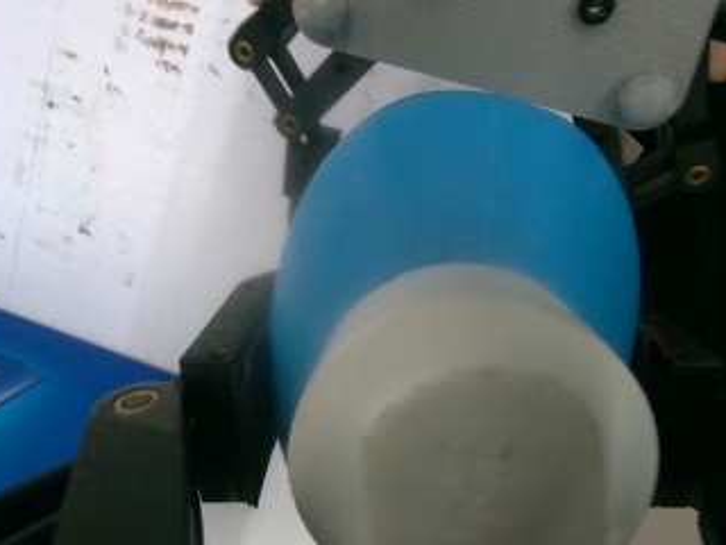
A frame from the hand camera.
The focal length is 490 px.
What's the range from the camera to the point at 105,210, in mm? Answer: 310mm
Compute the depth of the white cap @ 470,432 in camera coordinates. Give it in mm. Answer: 55mm
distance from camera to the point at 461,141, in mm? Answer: 76mm
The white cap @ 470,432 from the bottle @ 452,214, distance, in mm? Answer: 31mm
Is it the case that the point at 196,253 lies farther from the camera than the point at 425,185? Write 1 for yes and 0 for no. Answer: 1
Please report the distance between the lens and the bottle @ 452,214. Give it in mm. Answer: 70mm
